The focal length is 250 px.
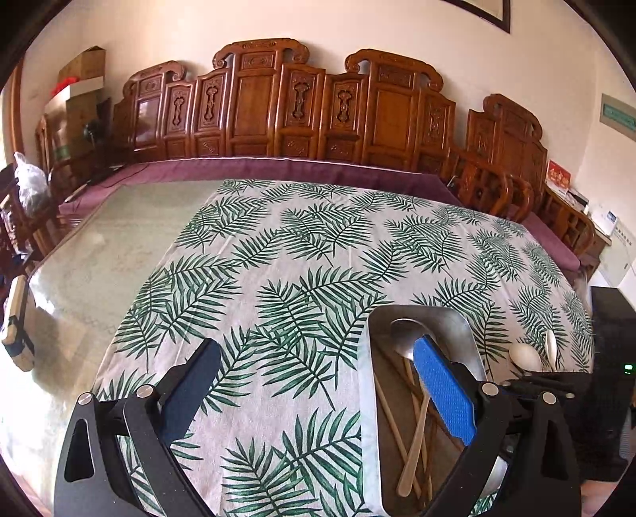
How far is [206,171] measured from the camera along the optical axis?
932 millimetres

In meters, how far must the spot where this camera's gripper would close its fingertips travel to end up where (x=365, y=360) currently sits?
0.102

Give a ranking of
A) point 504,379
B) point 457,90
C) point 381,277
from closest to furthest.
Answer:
point 504,379 < point 381,277 < point 457,90

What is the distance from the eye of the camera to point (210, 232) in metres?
0.406

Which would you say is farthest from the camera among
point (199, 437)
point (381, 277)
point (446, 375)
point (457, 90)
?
point (457, 90)

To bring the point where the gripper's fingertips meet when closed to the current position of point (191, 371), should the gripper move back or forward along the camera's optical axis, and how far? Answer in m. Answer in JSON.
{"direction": "back", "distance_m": 0.048}

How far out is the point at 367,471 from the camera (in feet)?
0.470

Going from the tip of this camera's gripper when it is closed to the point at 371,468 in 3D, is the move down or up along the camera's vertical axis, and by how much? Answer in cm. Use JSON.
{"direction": "down", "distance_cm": 11.4}

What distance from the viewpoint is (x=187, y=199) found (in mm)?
497

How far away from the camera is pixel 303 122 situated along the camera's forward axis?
1.042 metres

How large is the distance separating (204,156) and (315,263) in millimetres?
1153

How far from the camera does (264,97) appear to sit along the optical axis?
3.219ft

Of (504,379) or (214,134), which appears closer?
(504,379)

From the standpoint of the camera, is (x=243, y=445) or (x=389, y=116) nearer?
(x=243, y=445)

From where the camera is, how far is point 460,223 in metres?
0.526

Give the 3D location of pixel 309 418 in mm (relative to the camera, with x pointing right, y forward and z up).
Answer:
(-7, 199, -139)

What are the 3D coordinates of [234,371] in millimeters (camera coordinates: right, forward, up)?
(-86, 228, -104)

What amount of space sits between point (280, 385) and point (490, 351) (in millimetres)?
278

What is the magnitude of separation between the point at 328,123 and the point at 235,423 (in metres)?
1.218

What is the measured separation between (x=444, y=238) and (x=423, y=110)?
0.942m

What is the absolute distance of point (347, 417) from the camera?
202mm

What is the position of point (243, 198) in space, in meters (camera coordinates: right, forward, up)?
(-0.164, 0.505, 0.158)

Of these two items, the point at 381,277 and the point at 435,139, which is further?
the point at 435,139

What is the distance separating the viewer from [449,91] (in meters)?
0.910

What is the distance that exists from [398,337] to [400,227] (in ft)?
0.889

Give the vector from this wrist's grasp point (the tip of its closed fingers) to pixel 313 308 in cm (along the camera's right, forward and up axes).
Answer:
(-0.4, 16.9, -1.2)

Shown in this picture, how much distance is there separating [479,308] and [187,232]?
0.514 meters
